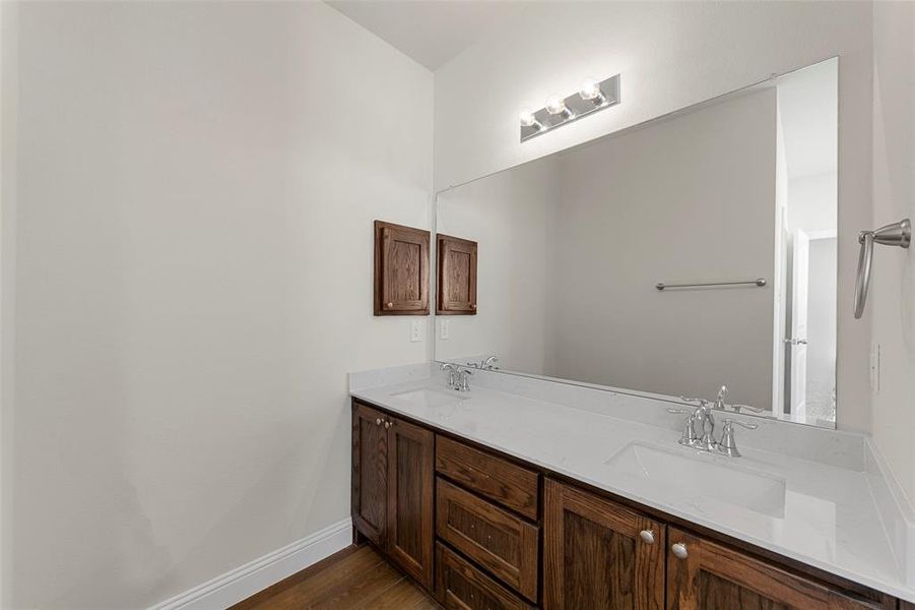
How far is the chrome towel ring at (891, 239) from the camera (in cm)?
75.7
